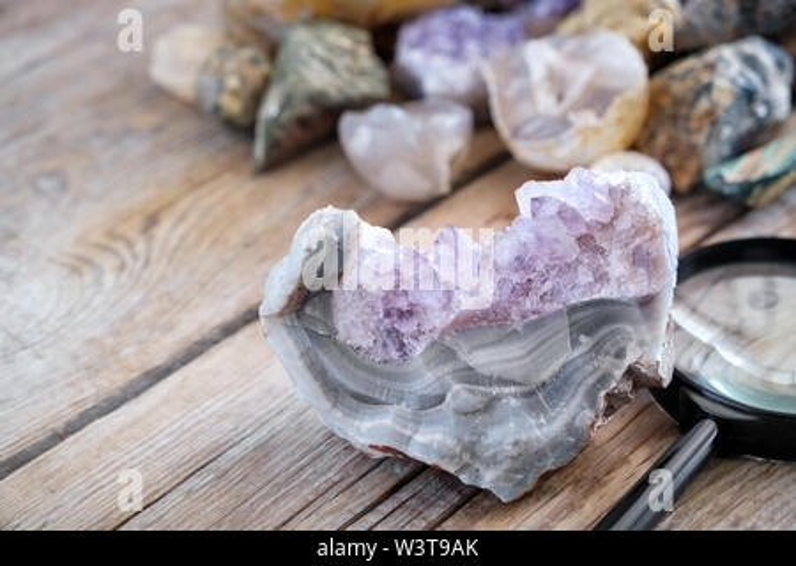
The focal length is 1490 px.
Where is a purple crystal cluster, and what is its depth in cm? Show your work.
Location: (517, 264)
Endpoints: (333, 317), (673, 214)
Size in the image = √((673 − 333)² + (317 − 214)²) = 355 px
Real size ≈ 6.5 cm
Depth = focal length × real size ÷ size in the image = 1490 × 6.5 ÷ 355 = 27.3 cm
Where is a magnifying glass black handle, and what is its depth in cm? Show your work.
Location: (662, 481)
Endpoints: (616, 529), (717, 427)
Size in the image = √((717 − 616)² + (529 − 427)²) = 144 px
Real size ≈ 2.6 cm
Depth = focal length × real size ÷ size in the image = 1490 × 2.6 ÷ 144 = 26.9 cm
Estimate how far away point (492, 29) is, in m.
0.400
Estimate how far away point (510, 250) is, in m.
0.273
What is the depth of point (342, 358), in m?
0.283
